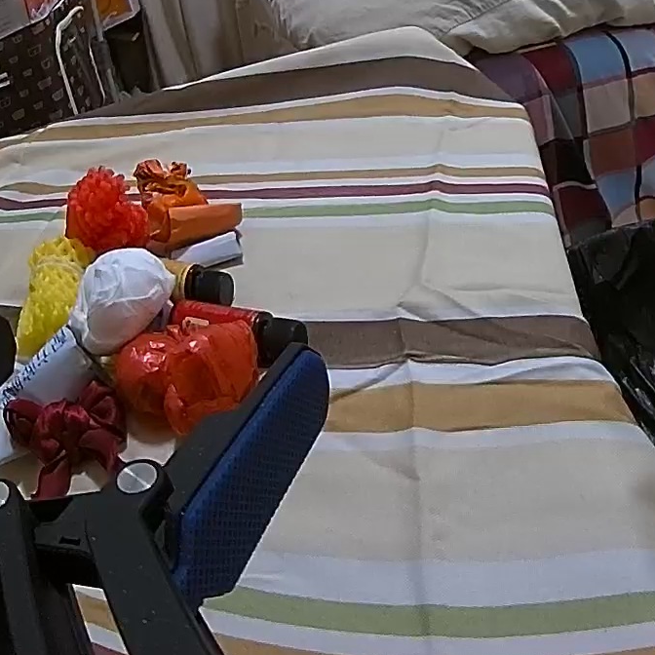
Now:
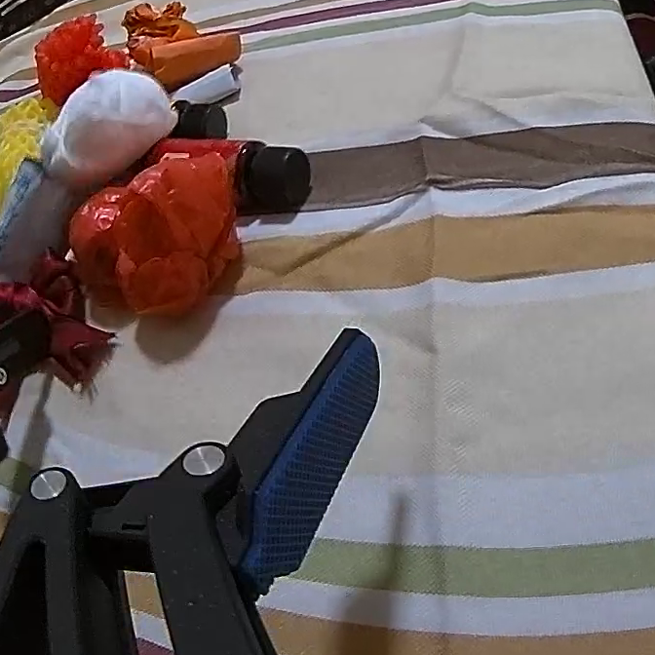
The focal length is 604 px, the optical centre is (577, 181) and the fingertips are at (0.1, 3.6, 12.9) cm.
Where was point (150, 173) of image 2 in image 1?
[198, 337]
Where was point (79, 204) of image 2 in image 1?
[122, 347]
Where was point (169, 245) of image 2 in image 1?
[215, 391]
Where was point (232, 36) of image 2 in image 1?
[233, 205]
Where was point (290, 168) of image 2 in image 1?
[295, 336]
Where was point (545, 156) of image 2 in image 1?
[492, 340]
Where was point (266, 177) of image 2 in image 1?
[276, 342]
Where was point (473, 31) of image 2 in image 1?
[435, 228]
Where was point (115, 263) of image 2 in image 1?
[163, 399]
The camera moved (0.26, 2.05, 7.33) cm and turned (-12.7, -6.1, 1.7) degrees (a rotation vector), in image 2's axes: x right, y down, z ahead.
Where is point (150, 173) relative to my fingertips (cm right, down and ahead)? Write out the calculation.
In image 1: (198, 337)
Lens distortion: large, but it has little effect on this depth
Corrected for the turn = (198, 337) rotated by (12.7, 6.1, -1.7) degrees = (295, 204)
Parallax in x = 295 - 150 = 145 px
Pixels from centre = 295 - 577 = -282 px
Depth = (focal length * move right - pixels from centre * move ahead) / parallax = (604 * 0.26 - (-282) * 7.33) / 145 = (157.04 - (-2067.06)) / 145 = 2224.1 / 145 = 15.3 cm
Right of the camera ≈ -13.2 cm
Down from the camera ≈ -0.3 cm
From the fingertips = (right, down, depth) - fingertips = (-13.2, -0.3, 15.3) - (0.1, 3.6, 12.9) = (-13.3, -3.9, 2.4) cm
If I closed now, would that point be between the fingertips? no
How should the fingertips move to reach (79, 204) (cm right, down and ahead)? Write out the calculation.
In image 1: (122, 347)
Lens distortion: too large to triangulate
Depth ≈ 16.3 cm
Right of the camera ≈ -18.1 cm
Down from the camera ≈ 0.8 cm
From the fingertips = (right, down, depth) - fingertips = (-18.1, 0.8, 16.3) - (0.1, 3.6, 12.9) = (-18.2, -2.8, 3.4) cm
If I closed now, would that point be between the fingertips? no
